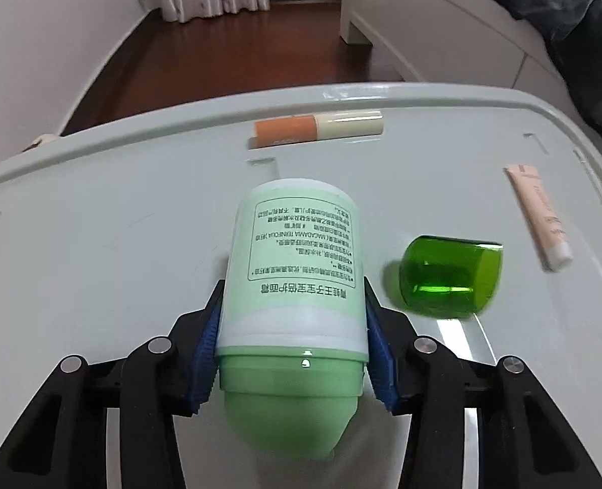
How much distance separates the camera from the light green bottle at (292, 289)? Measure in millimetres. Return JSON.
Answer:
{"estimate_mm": 82}
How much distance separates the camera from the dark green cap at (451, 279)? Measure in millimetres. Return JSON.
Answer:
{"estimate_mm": 118}
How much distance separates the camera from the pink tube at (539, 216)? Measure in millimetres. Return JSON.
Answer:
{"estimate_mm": 153}
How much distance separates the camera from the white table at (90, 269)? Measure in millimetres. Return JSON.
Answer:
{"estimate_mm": 142}
